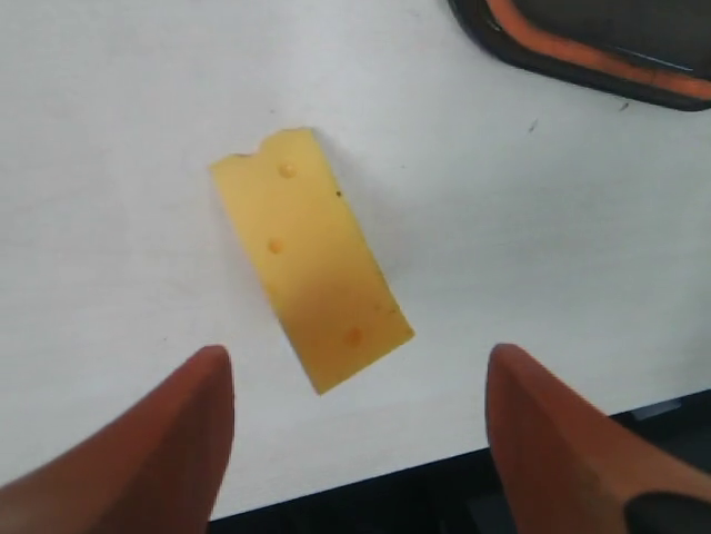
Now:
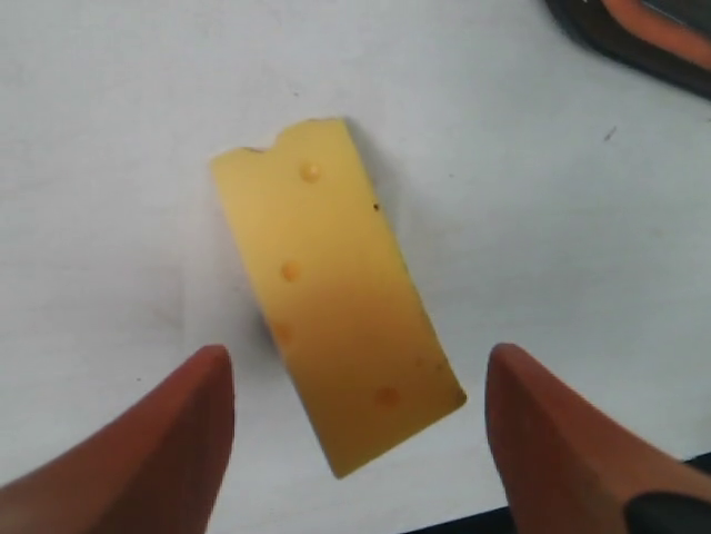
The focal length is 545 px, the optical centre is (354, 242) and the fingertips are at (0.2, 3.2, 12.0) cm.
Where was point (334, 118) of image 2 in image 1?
[303, 128]
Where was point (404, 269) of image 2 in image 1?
[362, 239]
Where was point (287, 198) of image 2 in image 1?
[267, 189]
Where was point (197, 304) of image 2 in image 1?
[206, 276]
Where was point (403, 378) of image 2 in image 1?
[365, 321]
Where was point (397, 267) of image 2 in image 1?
[356, 238]
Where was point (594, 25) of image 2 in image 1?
[501, 44]
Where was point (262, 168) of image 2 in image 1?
[250, 169]
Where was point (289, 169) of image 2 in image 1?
[270, 169]
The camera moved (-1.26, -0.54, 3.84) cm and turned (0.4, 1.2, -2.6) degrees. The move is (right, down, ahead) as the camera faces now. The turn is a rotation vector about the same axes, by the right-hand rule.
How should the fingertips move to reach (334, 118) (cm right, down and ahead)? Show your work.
In image 1: (303, 128)
Lens distortion: small
Corrected for the turn = (303, 128) rotated by (-0.4, -1.2, 2.6) degrees = (297, 129)
Disparity in x = 297 - 334 = -37 px
Pixels from centre = 297 - 354 = -57 px
Depth = (focal length * move right - pixels from centre * move ahead) / disparity = (545 * (-1.26) - (-57) * 3.84) / (-37) = (-686.7 - (-218.88)) / (-37) = -467.82 / (-37) = 12.6 cm
Right of the camera = (x - centre x) * depth / focal length = (334 - 354) * 12.6 / 545 = -0.5 cm
Down from the camera = (y - centre y) * depth / focal length = (118 - 242) * 12.6 / 545 = -2.9 cm
From the fingertips = (right, down, depth) - fingertips = (-0.5, -2.9, 12.6) - (0.2, 3.2, 12.0) = (-0.7, -6.1, 0.6) cm
Between the fingers? no
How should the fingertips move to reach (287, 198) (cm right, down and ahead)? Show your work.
In image 1: (267, 189)
Lens distortion: small
Corrected for the turn = (267, 189) rotated by (-0.4, -1.2, 2.6) degrees = (258, 188)
Disparity in x = 258 - 287 = -29 px
Pixels from centre = 258 - 354 = -96 px
Depth = (focal length * move right - pixels from centre * move ahead) / disparity = (545 * (-1.26) - (-96) * 3.84) / (-29) = (-686.7 - (-368.64)) / (-29) = -318.06 / (-29) = 11.0 cm
Right of the camera = (x - centre x) * depth / focal length = (287 - 354) * 11.0 / 545 = -1.4 cm
Down from the camera = (y - centre y) * depth / focal length = (198 - 242) * 11.0 / 545 = -0.9 cm
From the fingertips = (right, down, depth) - fingertips = (-1.4, -0.9, 11.0) - (0.2, 3.2, 12.0) = (-1.6, -4.1, -1.0) cm
Between the fingers? no
